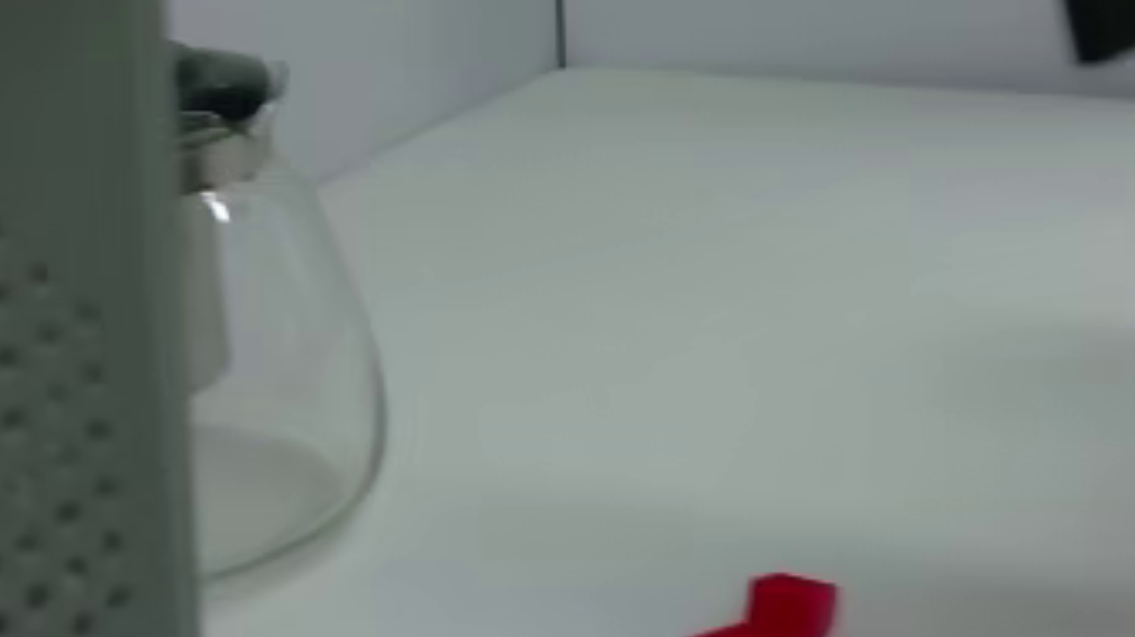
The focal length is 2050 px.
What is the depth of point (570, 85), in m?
0.966
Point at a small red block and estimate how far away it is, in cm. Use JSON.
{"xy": [789, 608], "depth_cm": 45.6}
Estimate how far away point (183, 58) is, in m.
0.500
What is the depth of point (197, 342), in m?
0.490
